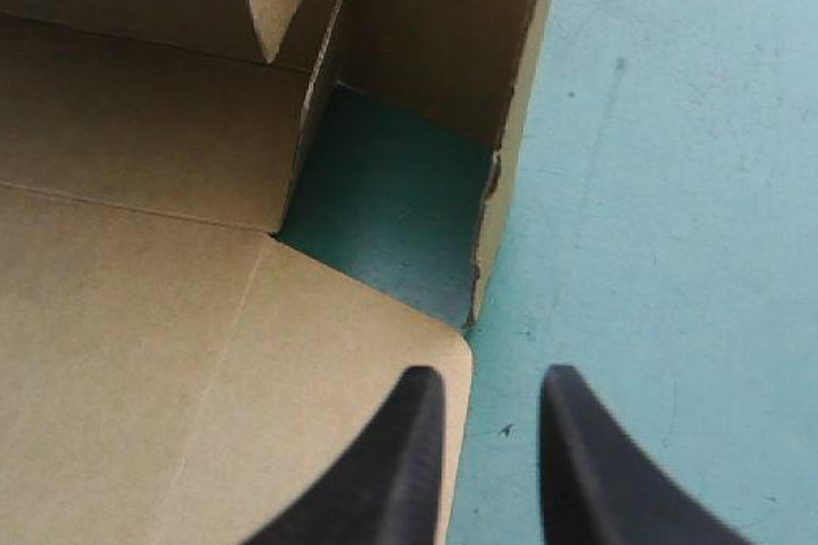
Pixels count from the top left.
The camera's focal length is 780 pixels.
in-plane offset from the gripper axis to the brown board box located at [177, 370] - 11.8 centimeters left, 8.9 centimeters down
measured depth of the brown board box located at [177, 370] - 30.1 centimeters
